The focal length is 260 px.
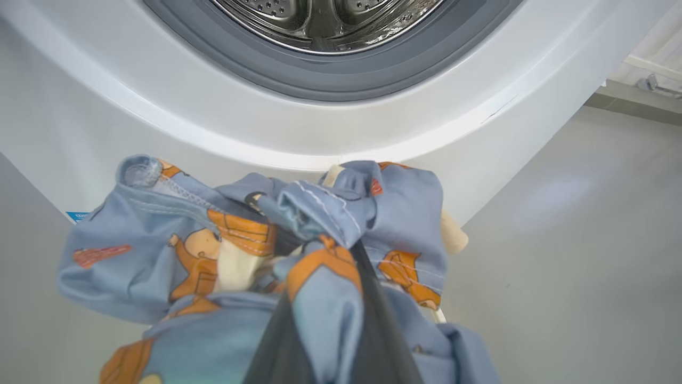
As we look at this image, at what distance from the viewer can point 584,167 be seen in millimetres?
773

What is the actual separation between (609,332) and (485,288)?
25.0cm

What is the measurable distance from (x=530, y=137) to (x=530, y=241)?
1.186ft

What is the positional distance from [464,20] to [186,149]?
0.879 feet

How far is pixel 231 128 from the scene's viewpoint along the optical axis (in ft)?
0.82

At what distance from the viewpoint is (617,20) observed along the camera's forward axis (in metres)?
0.20

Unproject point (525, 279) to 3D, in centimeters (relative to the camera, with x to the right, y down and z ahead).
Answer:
(35.5, 18.0, 50.4)

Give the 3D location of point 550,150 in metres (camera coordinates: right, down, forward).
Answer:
(0.641, -0.107, 0.799)

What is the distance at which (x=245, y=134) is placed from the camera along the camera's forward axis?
25.9cm

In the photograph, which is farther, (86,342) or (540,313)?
(540,313)

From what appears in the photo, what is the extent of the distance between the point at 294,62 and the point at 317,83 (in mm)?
27

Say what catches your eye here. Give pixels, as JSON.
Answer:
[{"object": "clothes", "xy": [213, 256]}]

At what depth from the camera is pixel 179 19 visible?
0.18 metres

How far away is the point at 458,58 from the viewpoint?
0.775 feet

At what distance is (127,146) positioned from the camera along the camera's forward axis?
225 mm

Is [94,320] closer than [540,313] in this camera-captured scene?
Yes

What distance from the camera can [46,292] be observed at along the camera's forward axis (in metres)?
0.35

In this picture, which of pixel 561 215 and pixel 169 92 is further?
pixel 561 215
